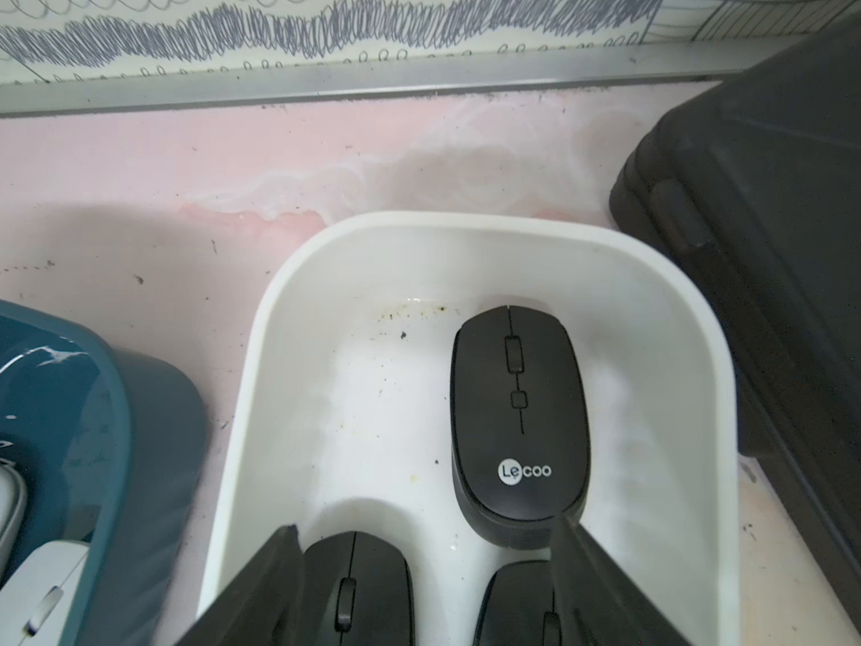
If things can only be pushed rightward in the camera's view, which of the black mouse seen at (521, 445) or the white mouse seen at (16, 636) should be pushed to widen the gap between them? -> the black mouse
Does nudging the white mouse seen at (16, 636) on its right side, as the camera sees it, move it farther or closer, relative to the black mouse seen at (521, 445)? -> farther
